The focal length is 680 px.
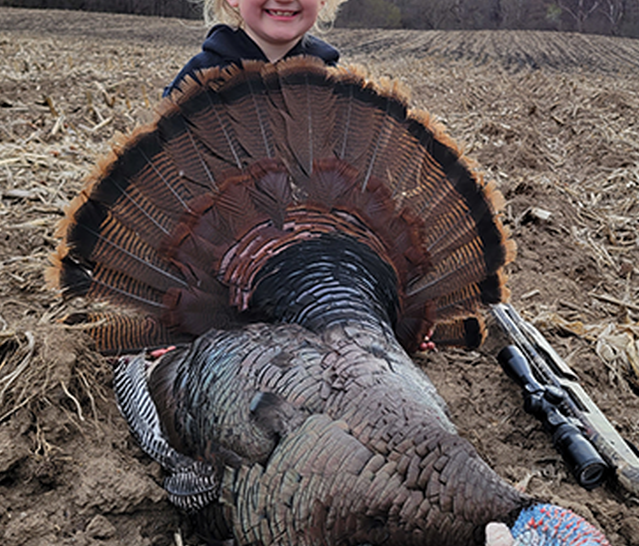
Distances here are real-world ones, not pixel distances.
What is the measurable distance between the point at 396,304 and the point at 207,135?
3.71ft

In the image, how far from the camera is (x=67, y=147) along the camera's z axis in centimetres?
667

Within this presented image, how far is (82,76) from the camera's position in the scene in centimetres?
1117

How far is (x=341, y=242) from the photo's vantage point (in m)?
2.95

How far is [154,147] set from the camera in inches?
118

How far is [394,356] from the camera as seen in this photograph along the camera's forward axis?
2.47m

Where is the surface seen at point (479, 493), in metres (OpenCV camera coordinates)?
(0.44, 0.61, 1.92)

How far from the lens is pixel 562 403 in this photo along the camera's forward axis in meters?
3.02

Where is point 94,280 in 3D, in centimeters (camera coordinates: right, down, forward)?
(-98, 3, 299)

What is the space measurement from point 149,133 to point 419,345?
161 cm

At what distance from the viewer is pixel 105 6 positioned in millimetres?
61814

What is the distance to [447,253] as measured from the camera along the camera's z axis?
3.26m

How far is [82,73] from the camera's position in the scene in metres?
11.8

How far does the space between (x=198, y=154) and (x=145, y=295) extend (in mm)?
665

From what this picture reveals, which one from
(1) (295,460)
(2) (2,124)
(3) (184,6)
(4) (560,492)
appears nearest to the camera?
(1) (295,460)

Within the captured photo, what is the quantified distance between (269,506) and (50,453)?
1.03m

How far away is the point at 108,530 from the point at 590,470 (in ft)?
5.85

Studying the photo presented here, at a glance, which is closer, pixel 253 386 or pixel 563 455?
pixel 253 386

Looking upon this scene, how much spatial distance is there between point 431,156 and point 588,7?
79745 millimetres

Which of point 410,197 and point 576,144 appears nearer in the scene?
point 410,197

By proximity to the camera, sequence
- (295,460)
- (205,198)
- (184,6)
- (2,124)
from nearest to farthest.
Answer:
(295,460) → (205,198) → (2,124) → (184,6)

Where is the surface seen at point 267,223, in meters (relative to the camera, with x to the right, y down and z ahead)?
(-0.23, -0.22, 2.98)

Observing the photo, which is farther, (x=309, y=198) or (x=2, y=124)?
(x=2, y=124)
